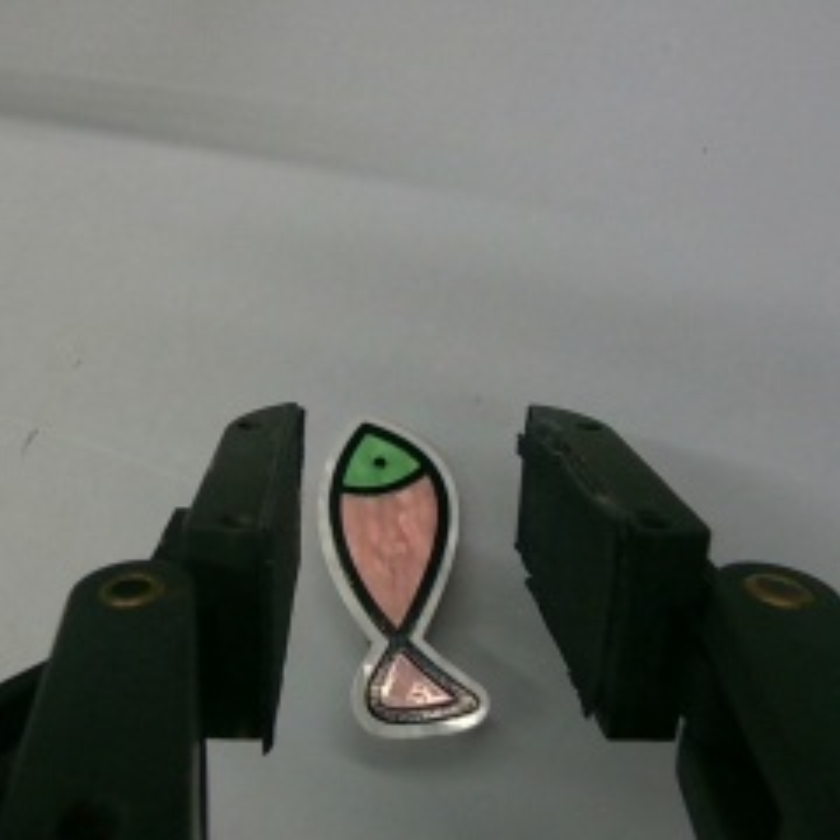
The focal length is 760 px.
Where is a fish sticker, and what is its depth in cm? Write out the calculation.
Pixel: (390, 502)
Endpoints: (373, 424), (422, 731)
Apparent span = sqrt((422 - 373)**2 + (731 - 424)**2) = 311 px
Physical span ~ 5.3 cm
Distance = focal length * physical span / apparent span = 760 * 5.3 / 311 = 13.0 cm
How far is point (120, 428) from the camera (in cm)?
15.9
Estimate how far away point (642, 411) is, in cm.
13.7
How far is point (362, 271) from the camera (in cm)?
15.9
